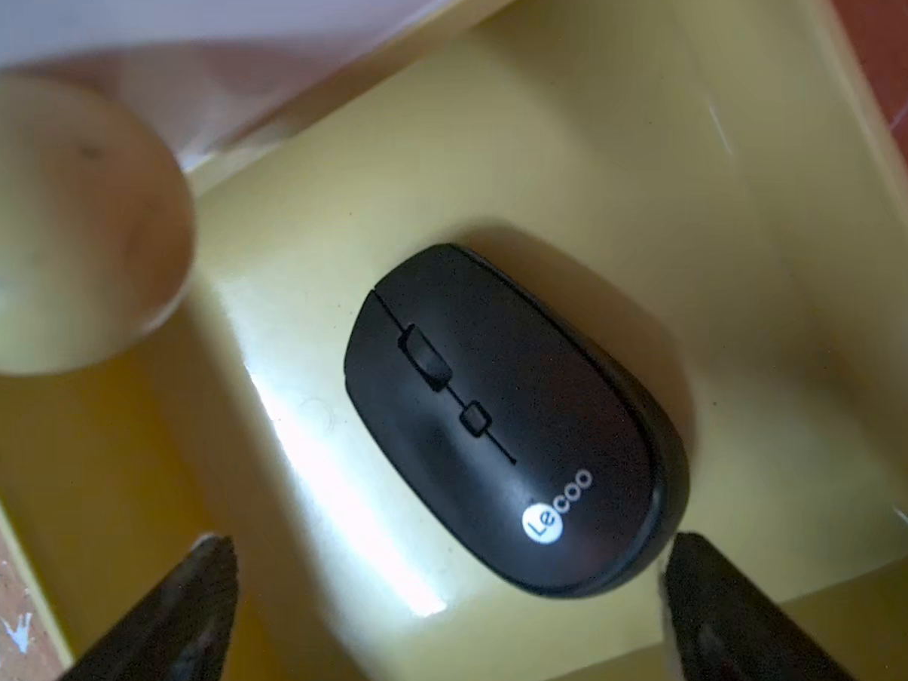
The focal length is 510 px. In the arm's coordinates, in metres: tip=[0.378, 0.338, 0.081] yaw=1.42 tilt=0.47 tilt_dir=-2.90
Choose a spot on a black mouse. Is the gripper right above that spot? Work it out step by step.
Black mouse: pixel (506, 422)
Spot straight below the gripper: (481, 498)
Gap right in the picture ≈ 0.005 m
Gap up in the picture ≈ 0.018 m
Picture right, in the arm's axes = (cos(yaw), sin(yaw)) = (cos(1.42), sin(1.42)) = (0.150, 0.989)
Picture up, in the arm's axes = (-sin(yaw), cos(yaw)) = (-0.989, 0.150)
Move = gap right * picture right + gap up * picture up = 0.005 * (0.150, 0.989) + 0.018 * (-0.989, 0.150) = (-0.017, 0.008) m
New position = tip + move = (0.378, 0.338) + (-0.017, 0.008) = (0.361, 0.346) m
Length of the move = sqrt((-0.017)^2 + 0.008^2) = 0.019 m
Lined up (within 0.02 m)? 0.019 < 0.02, so yes
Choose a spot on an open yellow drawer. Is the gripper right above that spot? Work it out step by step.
Open yellow drawer: pixel (753, 180)
Spot straight below the gripper: (481, 498)
Gap right in the picture ≈ 0.068 m
Gap up in the picture ≈ 0.074 m
Picture right, in the arm's axes = (cos(yaw), sin(yaw)) = (cos(1.42), sin(1.42)) = (0.150, 0.989)
Picture up, in the arm's axes = (-sin(yaw), cos(yaw)) = (-0.989, 0.150)
Move = gap right * picture right + gap up * picture up = 0.068 * (0.150, 0.989) + 0.074 * (-0.989, 0.150) = (-0.063, 0.078) m
New position = tip + move = (0.378, 0.338) + (-0.063, 0.078) = (0.315, 0.416) m
Length of the move = sqrt((-0.063)^2 + 0.078^2) = 0.100 m
Lined up (within 0.02 m)? 0.100 >= 0.02, so no
